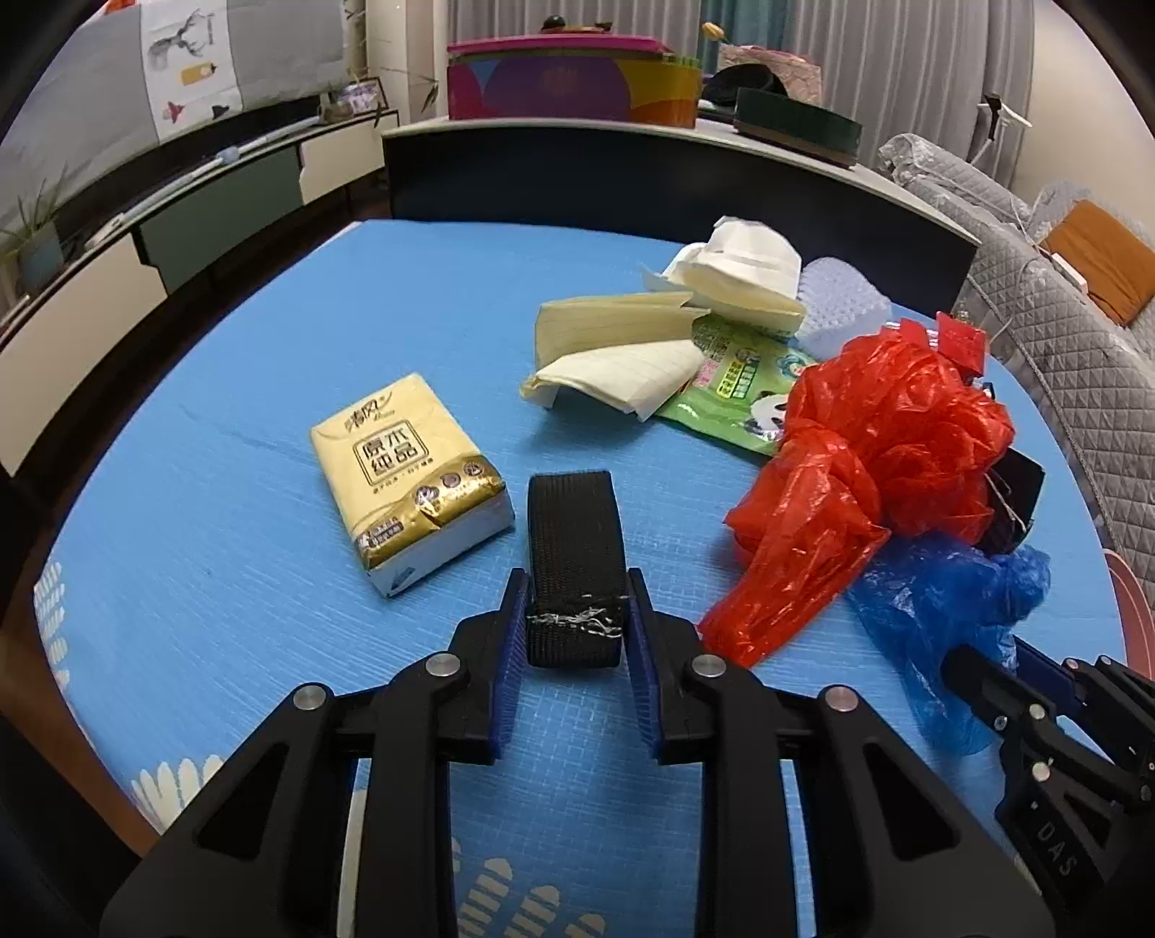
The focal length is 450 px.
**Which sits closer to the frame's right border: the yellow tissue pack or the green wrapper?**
The green wrapper

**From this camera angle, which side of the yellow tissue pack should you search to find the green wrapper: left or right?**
Right

